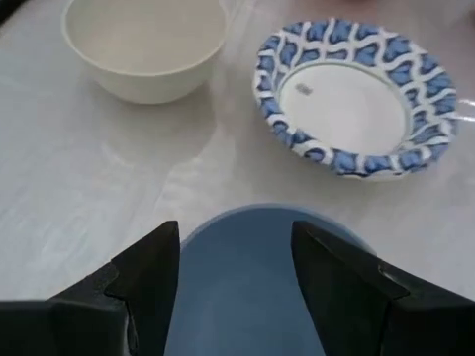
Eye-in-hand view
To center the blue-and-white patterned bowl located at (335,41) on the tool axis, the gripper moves 12 centimeters right and 8 centimeters up.
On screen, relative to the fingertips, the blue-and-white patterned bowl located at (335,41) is higher.
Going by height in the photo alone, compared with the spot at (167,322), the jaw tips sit higher.
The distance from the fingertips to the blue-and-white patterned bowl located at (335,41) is 30 centimeters.
